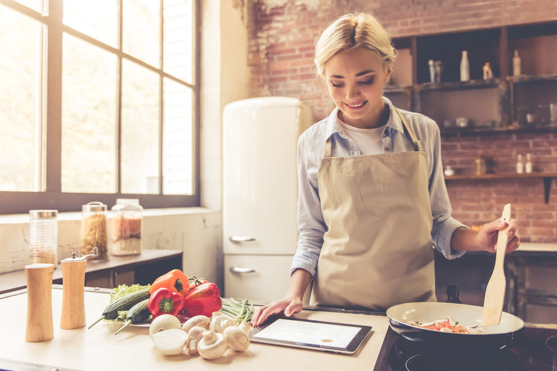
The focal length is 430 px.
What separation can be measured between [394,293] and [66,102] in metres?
2.00

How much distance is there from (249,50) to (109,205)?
228cm

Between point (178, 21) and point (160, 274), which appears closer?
point (160, 274)

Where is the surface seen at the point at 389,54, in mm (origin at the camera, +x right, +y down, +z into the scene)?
(325, -385, 1274)

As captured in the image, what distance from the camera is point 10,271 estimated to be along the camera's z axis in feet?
5.51

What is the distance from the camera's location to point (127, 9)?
292 centimetres

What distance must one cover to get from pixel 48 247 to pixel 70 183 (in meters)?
0.78

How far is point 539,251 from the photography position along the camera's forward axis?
279cm

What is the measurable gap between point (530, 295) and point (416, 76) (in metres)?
1.78

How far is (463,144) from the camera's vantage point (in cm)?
353

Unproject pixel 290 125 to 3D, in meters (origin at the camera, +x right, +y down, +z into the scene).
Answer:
(0.09, -0.44, 3.19)

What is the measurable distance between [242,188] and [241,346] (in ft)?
8.18

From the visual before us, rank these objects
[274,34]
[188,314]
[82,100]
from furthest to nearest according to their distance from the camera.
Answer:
[274,34] > [82,100] > [188,314]

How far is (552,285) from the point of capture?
9.15ft

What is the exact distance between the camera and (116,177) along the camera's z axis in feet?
8.93

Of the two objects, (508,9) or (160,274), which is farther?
(508,9)

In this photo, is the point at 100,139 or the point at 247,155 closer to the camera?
the point at 100,139

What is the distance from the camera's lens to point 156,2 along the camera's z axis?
329 centimetres

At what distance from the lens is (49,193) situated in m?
2.19

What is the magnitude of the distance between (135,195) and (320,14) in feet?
7.85

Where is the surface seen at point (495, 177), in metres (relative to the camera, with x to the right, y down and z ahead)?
(1.68, -0.06, 3.35)

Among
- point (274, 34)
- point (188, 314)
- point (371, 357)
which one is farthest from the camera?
point (274, 34)

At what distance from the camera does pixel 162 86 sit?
325 cm
